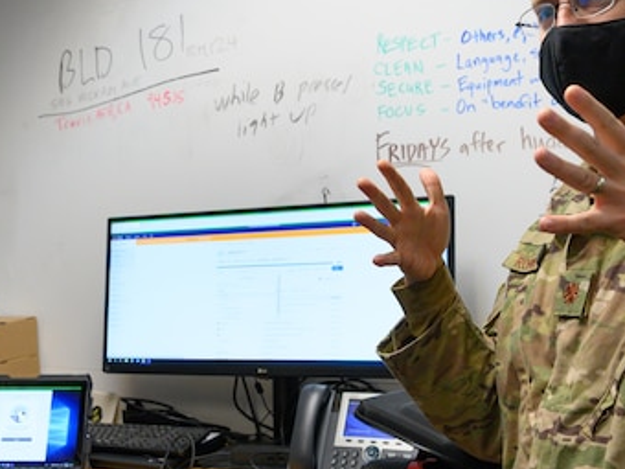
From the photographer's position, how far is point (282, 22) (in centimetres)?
203

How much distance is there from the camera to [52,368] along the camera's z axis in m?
2.25

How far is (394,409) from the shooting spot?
55.9 inches

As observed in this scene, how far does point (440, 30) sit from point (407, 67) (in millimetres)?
111

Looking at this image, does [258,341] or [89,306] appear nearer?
[258,341]

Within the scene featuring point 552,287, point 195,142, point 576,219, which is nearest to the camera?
point 576,219

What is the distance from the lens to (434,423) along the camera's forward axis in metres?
1.19

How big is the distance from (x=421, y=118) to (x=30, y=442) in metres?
1.20

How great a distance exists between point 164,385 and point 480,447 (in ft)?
3.77

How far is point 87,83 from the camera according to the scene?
222cm

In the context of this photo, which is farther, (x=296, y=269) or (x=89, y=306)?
(x=89, y=306)

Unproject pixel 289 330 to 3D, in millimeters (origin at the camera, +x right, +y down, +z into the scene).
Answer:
(-55, 222, 1826)

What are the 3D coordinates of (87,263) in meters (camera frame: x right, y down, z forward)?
(-0.65, 0.08, 2.22)

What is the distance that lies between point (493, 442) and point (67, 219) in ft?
4.88

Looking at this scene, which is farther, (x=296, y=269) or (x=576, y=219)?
(x=296, y=269)

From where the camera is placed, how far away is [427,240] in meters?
1.12

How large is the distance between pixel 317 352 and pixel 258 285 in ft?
0.69

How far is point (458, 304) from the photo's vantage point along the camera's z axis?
1150 mm

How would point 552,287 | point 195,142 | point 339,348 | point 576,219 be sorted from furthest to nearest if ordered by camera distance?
point 195,142 > point 339,348 > point 552,287 > point 576,219

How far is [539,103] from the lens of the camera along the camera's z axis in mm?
1815

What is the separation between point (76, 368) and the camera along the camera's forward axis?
2.22 metres

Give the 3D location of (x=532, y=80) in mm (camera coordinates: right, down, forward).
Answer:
(490, -346, 1823)

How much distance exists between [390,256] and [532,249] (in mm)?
190
